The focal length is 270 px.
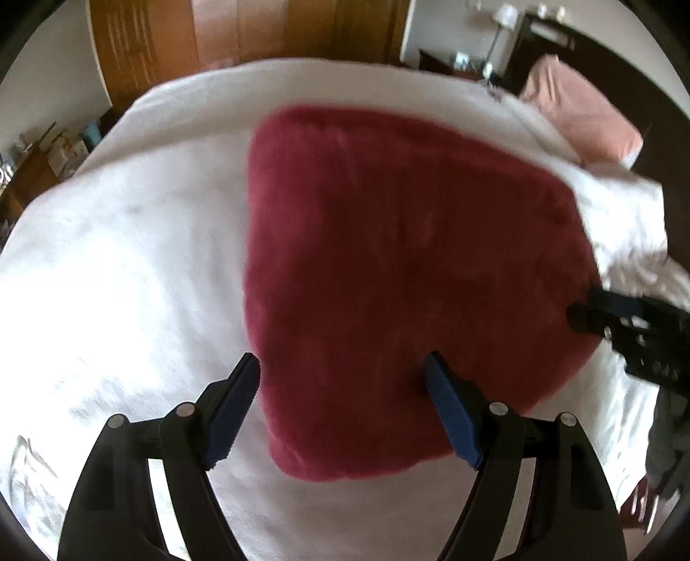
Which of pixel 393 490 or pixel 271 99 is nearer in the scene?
pixel 393 490

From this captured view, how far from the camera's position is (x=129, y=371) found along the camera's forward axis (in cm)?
19.9

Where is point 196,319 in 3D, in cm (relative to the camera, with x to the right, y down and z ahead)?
(-13.7, 3.2, 22.2)

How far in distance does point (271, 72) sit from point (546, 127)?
1.30 meters

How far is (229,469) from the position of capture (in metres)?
0.18

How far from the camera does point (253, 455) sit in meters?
0.19

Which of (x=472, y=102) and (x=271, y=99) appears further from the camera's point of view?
(x=472, y=102)

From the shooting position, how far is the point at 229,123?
598mm

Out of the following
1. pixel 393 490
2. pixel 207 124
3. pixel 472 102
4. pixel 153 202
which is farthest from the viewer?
pixel 472 102

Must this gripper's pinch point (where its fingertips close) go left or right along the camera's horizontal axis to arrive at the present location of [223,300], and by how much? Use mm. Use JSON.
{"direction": "left", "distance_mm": 110}

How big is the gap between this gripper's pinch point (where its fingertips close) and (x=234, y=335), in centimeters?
13.4

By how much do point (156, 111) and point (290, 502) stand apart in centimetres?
119.0

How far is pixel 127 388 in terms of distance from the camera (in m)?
0.19

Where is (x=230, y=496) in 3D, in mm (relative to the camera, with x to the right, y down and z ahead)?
(-104, 194, 171)

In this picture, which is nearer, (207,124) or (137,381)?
(137,381)

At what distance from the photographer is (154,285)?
8.82 inches

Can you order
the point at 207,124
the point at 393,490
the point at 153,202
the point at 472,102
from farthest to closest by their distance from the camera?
the point at 472,102 → the point at 207,124 → the point at 153,202 → the point at 393,490

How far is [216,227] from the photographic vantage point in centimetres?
24.1

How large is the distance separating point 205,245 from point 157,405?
6.63 inches

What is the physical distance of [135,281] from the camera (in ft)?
0.72

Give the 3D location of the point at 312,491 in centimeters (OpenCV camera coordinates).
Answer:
(-2.7, 18.1, 18.2)

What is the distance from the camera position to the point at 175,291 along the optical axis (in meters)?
0.23

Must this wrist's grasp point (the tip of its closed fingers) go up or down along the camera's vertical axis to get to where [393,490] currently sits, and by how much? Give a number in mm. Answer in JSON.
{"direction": "down", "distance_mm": 145}

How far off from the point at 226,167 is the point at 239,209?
0.07 meters

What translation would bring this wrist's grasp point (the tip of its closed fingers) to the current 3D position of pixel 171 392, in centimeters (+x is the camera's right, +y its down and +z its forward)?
(-16.4, 6.8, 7.1)

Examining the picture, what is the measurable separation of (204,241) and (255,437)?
191 millimetres

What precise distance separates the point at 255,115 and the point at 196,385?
732mm
